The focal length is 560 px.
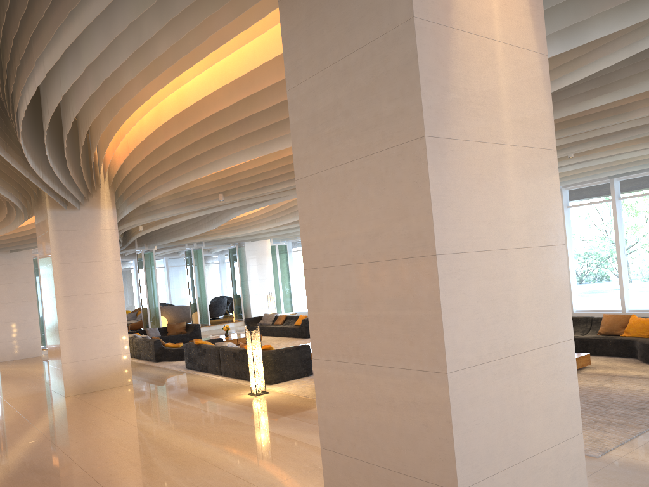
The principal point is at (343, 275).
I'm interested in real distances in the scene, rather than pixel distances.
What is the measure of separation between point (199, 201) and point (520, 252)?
9525 millimetres

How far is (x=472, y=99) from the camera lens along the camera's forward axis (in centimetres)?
320

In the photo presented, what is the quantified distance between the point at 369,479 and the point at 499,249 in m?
1.63

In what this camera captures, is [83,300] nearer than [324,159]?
No

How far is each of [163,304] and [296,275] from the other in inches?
275

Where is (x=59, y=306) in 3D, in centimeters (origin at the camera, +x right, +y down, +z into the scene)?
(-533, 57, 1054)

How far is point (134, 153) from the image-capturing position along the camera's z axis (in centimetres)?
892

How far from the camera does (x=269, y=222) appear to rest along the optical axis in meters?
17.9

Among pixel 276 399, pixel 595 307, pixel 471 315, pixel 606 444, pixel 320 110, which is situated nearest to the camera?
pixel 471 315

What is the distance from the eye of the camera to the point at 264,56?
5.41m

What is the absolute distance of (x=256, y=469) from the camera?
18.0ft

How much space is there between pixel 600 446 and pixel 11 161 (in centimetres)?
716

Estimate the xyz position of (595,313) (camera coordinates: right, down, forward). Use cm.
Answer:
(645, 96, 1441)

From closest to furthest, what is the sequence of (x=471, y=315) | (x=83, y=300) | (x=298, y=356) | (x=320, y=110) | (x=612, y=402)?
(x=471, y=315)
(x=320, y=110)
(x=612, y=402)
(x=298, y=356)
(x=83, y=300)

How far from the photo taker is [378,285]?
3.32 meters

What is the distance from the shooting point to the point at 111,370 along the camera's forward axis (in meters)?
11.1

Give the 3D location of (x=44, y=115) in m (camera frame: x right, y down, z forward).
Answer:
(-3.15, -1.68, 5.91)

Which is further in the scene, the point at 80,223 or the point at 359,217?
the point at 80,223

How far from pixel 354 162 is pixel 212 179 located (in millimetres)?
8011

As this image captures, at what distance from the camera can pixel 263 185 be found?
10586 millimetres

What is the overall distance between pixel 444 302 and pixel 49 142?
21.7ft

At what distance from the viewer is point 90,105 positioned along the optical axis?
6.24m

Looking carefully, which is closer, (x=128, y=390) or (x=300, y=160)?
(x=300, y=160)
